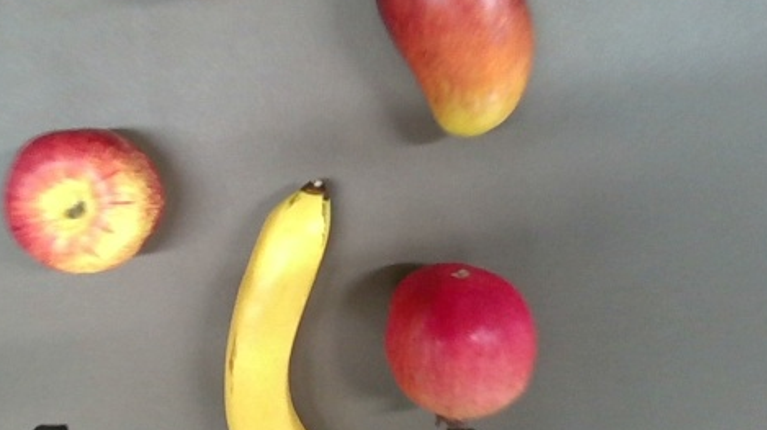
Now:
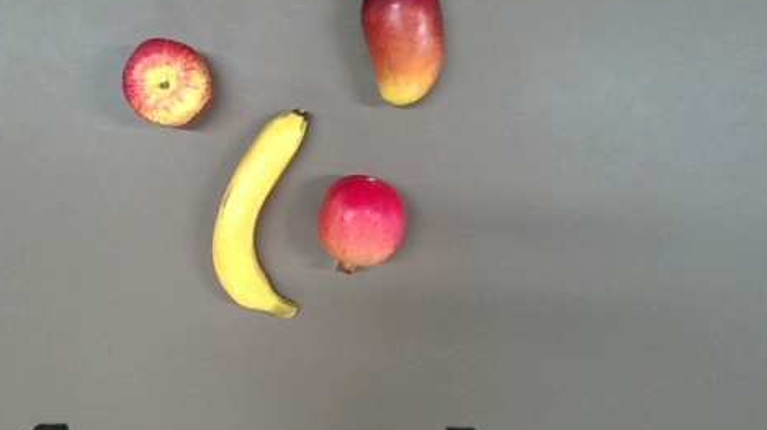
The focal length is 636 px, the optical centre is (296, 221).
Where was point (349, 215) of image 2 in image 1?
[444, 350]
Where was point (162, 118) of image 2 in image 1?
[88, 266]
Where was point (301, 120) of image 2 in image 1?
[321, 200]
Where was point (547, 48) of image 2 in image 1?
out of view
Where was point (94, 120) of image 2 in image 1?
out of view
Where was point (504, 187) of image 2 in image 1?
[669, 217]
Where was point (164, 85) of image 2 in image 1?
[76, 212]
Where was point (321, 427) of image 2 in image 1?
out of view
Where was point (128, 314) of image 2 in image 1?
out of view
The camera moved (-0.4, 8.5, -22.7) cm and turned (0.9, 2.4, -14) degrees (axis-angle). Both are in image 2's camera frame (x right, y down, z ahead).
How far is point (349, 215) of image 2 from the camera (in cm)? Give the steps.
Same point in image 1: (444, 350)
Lens distortion: small
With the camera's turn undone = (444, 350) rotated by (-0.9, -2.4, 14) degrees = (380, 388)
Parallax in y = 388 - 215 = 173 px
Pixels from centre = 388 - 221 = 167 px
Depth = (focal length * move down - pixels from centre * move ahead) / parallax = (636 * 8.5 - 167 * (-22.7)) / 173 = (5406 - (-3790.9)) / 173 = 9196.9 / 173 = 53.2 cm
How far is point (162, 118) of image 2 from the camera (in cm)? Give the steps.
Same point in image 1: (88, 266)
Lens distortion: small
With the camera's turn undone = (88, 266) rotated by (-0.9, -2.4, 14) degrees = (52, 221)
Parallax in x = 52 - 162 = -110 px
Pixels from centre = 52 - 296 = -244 px
Depth = (focal length * move right - pixels from centre * move ahead) / parallax = (636 * (-0.4) - (-244) * (-22.7)) / (-110) = (-254.4 - 5538.8) / (-110) = -5793.2 / (-110) = 52.7 cm
